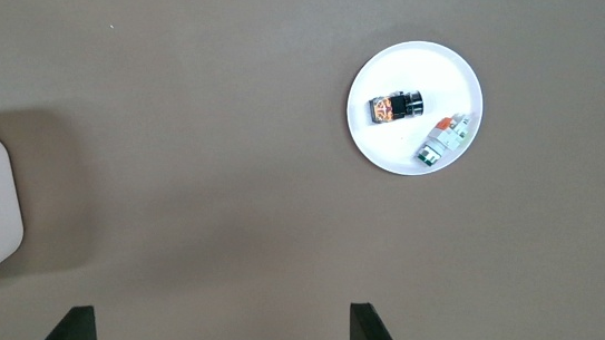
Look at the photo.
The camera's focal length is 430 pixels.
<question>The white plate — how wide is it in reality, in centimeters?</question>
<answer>Around 18.5 cm across.</answer>
